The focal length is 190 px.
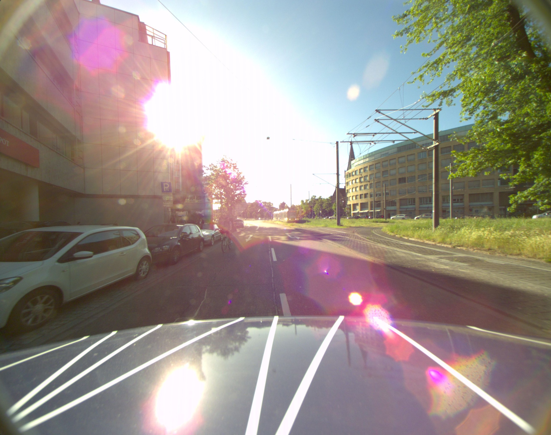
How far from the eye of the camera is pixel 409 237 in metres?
11.5

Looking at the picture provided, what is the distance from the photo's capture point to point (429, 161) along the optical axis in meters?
58.7

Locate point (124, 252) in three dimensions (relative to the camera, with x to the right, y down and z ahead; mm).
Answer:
(-3658, 792, 4669)

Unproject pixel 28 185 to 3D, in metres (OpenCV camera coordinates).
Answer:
(-12.79, -1.77, 9.96)

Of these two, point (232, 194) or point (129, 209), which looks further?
point (232, 194)

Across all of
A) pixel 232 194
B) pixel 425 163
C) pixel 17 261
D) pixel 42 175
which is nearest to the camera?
pixel 17 261

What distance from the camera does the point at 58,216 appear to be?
14009 mm

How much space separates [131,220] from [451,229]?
857 inches

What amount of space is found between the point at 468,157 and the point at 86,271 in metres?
12.1

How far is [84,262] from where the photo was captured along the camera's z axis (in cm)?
343

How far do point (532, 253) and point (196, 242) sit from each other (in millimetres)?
12111

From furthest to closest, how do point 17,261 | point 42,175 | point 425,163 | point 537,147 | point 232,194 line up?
point 425,163 > point 232,194 > point 42,175 > point 537,147 > point 17,261

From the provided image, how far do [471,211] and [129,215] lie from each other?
8282cm

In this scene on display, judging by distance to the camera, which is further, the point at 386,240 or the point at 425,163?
the point at 425,163

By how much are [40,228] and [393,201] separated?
78314 mm

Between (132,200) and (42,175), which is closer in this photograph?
(42,175)

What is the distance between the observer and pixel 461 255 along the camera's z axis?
7137 mm

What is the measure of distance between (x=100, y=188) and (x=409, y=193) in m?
74.4

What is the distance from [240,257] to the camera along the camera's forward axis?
27.7 feet

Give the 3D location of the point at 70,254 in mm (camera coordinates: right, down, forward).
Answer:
(-3700, 621, 3465)

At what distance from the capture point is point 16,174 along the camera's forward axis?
823 centimetres

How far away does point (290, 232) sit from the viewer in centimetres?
1991

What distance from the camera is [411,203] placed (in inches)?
2481
